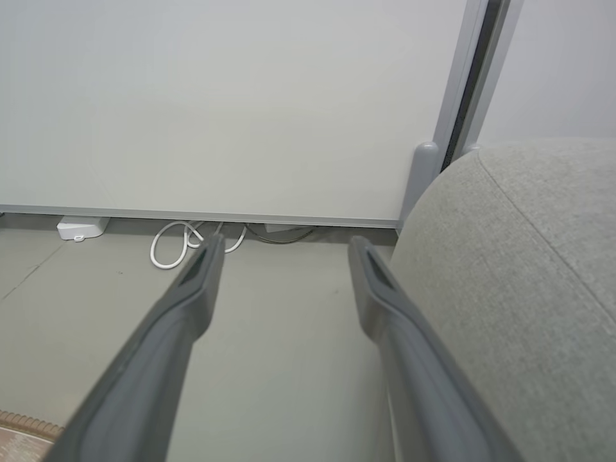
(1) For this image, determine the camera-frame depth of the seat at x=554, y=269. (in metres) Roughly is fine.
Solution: 0.16
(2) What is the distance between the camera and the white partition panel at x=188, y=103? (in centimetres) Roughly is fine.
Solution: 52
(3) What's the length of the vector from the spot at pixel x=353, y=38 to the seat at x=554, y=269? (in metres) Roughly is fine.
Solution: 0.43
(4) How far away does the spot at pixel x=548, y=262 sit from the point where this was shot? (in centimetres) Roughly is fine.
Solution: 16
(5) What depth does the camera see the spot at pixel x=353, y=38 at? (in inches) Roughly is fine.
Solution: 18
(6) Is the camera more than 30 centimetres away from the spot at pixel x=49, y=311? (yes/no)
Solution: Yes.
